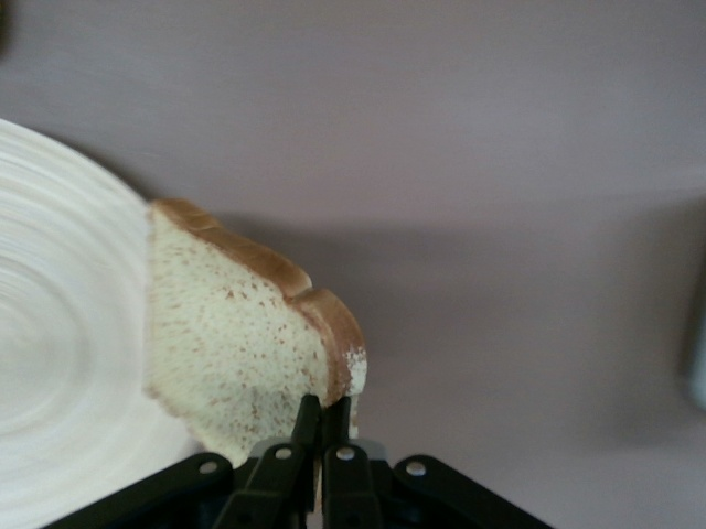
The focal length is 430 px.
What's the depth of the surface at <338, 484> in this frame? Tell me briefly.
Maybe 0.101 m.
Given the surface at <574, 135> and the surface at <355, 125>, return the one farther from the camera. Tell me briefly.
The surface at <574, 135> is the farther one.
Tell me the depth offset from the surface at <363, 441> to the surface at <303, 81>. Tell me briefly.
Depth difference is 0.168 m.
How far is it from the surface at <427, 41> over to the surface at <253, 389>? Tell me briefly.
My estimate is 0.280 m.
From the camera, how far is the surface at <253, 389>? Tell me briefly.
The camera is 0.156 m from the surface at <253, 389>.
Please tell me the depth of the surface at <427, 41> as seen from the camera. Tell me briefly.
Maybe 0.314 m.
